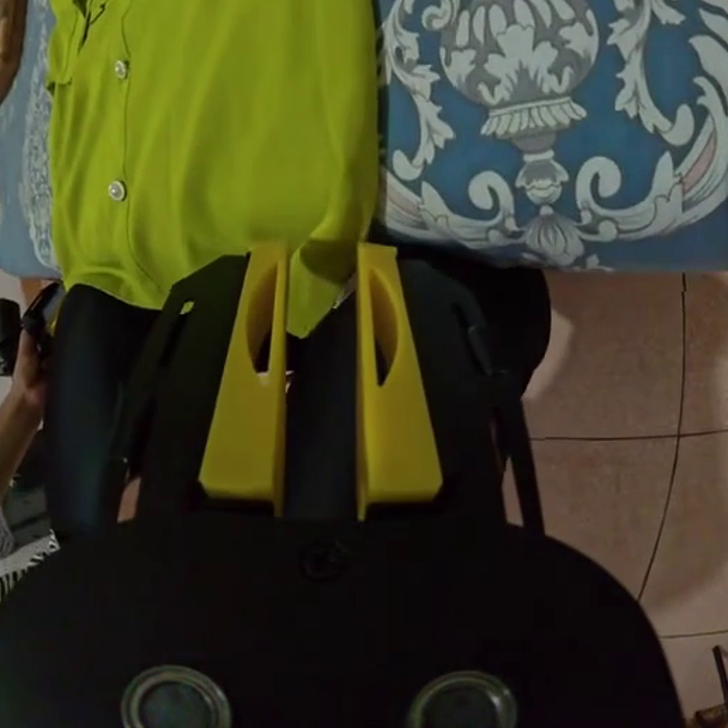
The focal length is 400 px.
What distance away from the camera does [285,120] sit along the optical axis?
0.230 meters

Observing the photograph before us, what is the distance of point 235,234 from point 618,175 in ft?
0.890

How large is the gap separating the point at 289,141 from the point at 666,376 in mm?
900

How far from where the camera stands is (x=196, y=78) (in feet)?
0.857

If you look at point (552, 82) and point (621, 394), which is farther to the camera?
point (621, 394)

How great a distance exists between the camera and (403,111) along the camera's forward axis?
192 millimetres

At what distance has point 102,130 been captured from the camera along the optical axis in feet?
1.278

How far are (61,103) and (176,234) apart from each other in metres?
0.481

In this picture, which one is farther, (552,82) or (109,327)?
(109,327)

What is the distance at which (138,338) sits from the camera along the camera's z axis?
0.514 metres

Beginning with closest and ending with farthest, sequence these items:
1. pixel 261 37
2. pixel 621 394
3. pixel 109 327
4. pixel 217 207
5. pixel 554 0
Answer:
1. pixel 554 0
2. pixel 261 37
3. pixel 217 207
4. pixel 109 327
5. pixel 621 394

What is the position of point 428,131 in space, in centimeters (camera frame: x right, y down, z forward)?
(3.9, -12.4, 19.0)

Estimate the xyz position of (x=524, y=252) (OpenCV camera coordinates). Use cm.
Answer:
(9.5, -6.0, 21.5)

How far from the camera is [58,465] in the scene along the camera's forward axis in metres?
0.458

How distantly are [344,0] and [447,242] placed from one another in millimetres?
165

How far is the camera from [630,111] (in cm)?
13.7

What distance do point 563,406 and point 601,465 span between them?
0.186m

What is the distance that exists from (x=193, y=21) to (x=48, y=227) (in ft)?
2.037

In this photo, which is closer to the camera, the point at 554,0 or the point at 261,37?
the point at 554,0

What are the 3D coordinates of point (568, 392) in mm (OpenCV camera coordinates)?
(469, 83, 866)

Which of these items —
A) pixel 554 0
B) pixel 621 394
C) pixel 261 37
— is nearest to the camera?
pixel 554 0

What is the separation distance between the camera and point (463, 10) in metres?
0.153

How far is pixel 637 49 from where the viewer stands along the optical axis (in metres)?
0.122
